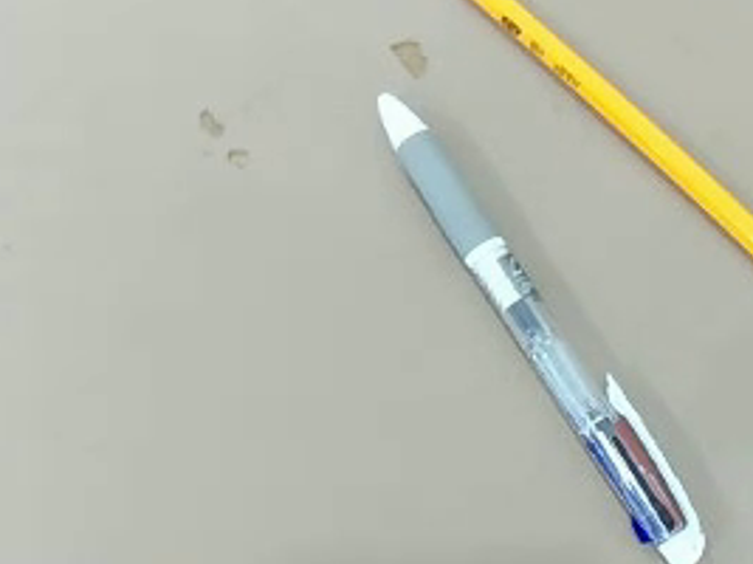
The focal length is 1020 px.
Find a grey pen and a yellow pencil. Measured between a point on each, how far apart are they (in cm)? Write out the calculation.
Grey pen: at (633, 466), depth ≈ 23.8 cm
Yellow pencil: at (559, 57), depth ≈ 25.4 cm
Gap in the image plane ≈ 10.6 cm
Depth gap = 25.4 - 23.8 = 1.6 cm
Total distance = sqrt(gap in the image plane^2 + depth gap^2) = sqrt(10.6^2 + 1.6^2) = 10.7 cm
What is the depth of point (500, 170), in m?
0.258
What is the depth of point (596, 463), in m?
0.245
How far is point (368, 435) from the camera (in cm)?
25.4
